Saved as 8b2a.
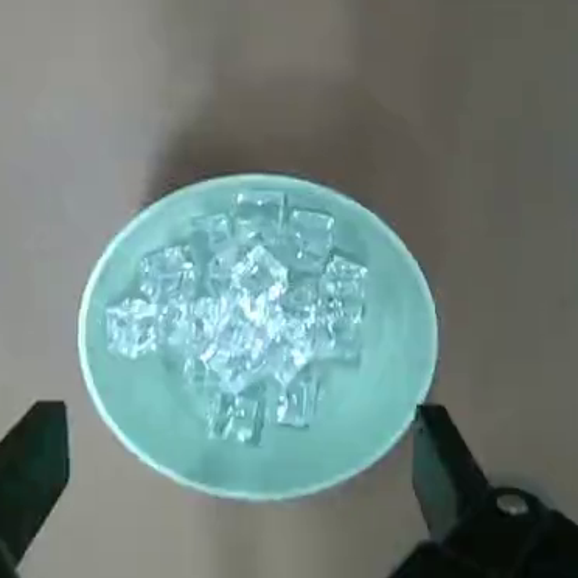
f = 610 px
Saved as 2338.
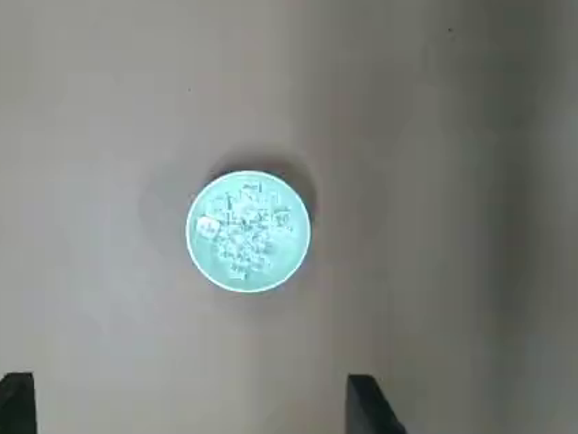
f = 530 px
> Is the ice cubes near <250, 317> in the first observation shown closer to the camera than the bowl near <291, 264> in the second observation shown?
Yes.
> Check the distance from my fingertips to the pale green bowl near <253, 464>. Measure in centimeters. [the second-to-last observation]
12.1
